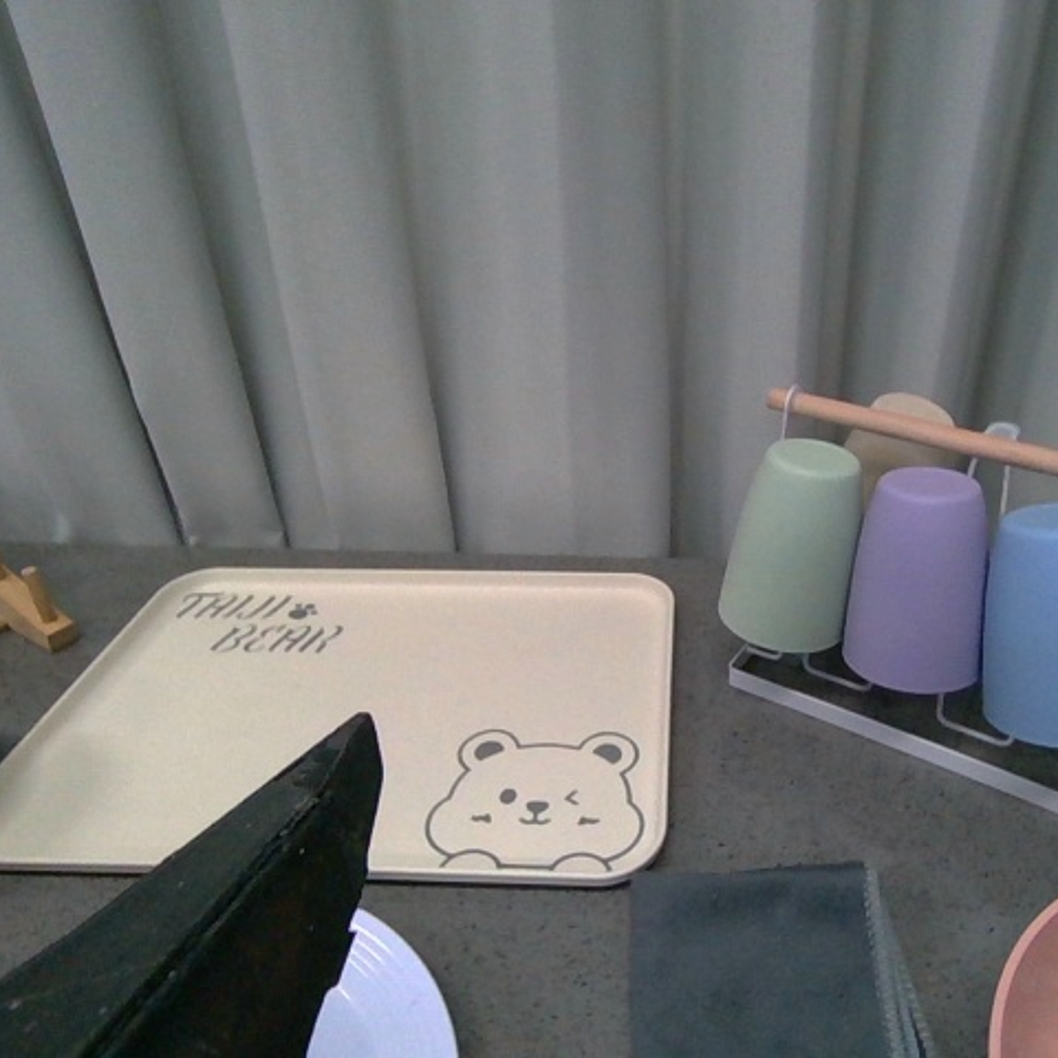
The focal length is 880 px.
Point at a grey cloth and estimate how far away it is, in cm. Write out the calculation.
Location: (774, 959)
Edges: (631, 961), (902, 961)
Span in the image = 902 − 631 = 271 px
Physical span ≈ 12.0 cm
Depth = focal length × physical span / span in the image = 880 × 12.0 / 271 = 39.0 cm
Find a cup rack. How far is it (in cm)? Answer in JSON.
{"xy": [942, 728], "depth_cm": 51.5}
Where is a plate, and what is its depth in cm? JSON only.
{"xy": [382, 1012], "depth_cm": 35.0}
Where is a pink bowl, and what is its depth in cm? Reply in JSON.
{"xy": [1043, 990], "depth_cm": 31.5}
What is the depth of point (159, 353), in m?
0.62
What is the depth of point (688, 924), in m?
0.40
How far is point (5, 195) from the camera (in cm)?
57.9
